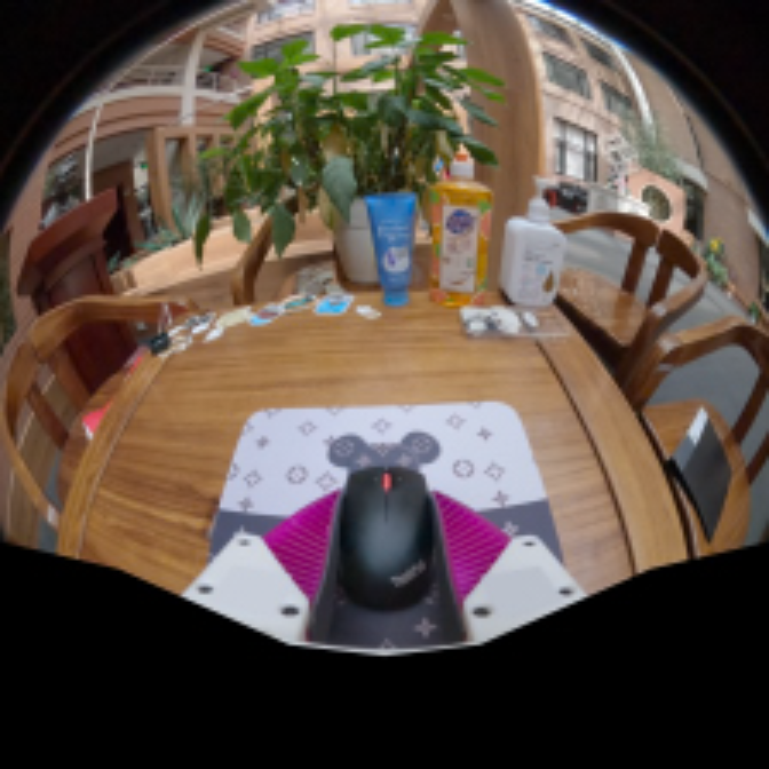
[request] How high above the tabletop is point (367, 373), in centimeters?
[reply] 0.0 cm
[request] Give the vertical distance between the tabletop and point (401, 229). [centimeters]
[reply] 11.1 cm
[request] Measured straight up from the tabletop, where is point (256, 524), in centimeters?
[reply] 0.0 cm
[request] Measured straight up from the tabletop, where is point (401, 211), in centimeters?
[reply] 13.6 cm
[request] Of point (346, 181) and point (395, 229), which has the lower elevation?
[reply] Point (395, 229)
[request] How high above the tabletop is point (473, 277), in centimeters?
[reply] 4.8 cm
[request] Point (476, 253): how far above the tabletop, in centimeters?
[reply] 8.3 cm
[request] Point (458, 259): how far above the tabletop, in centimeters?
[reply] 7.3 cm
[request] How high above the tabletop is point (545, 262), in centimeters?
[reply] 7.8 cm
